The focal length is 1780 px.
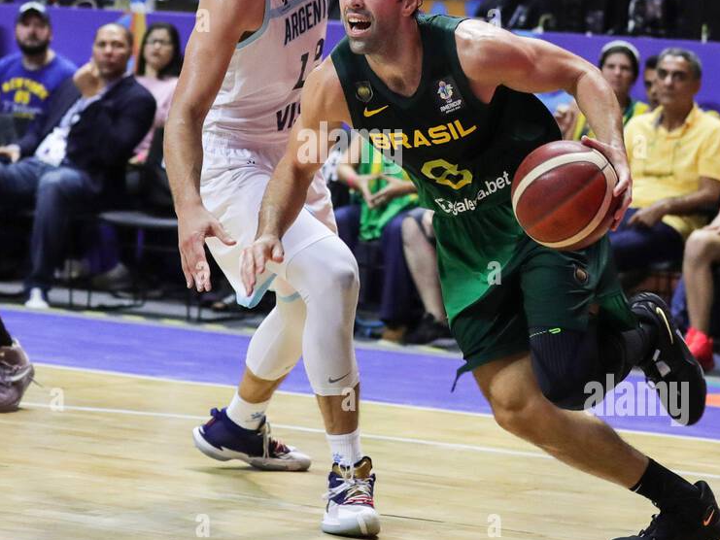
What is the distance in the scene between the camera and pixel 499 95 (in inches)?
186

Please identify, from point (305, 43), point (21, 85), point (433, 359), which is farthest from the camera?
point (21, 85)

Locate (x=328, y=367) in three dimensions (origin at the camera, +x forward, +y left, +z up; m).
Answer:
(5.09, 0.09, -0.28)

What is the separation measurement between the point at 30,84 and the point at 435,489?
5.84m

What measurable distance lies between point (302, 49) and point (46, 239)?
472 centimetres

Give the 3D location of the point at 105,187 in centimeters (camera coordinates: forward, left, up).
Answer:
(1004, 144, 46)

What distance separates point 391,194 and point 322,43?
384 cm

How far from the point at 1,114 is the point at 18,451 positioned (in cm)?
504

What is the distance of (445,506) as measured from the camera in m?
5.35

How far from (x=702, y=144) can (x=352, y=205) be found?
1.90 meters

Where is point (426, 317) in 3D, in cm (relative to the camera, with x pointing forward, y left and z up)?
(929, -34, -24)

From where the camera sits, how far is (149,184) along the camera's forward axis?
9919mm

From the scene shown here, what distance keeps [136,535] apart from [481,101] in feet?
4.81

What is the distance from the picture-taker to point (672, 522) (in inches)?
181

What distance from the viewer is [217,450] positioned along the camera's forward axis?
5.86 meters

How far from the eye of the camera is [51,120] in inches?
409

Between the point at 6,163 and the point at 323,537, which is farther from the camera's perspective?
the point at 6,163

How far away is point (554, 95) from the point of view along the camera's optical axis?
937 centimetres

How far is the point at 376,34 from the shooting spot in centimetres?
461

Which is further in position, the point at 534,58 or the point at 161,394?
the point at 161,394

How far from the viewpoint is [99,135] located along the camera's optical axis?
9883 millimetres

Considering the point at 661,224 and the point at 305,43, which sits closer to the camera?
the point at 305,43

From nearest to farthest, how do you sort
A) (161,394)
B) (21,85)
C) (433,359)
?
(161,394) → (433,359) → (21,85)
